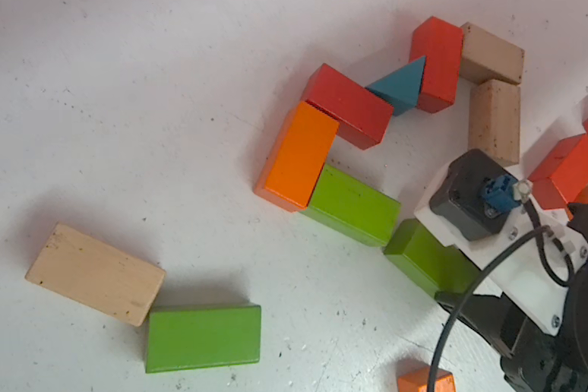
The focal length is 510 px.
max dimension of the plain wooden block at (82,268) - 0.058 m
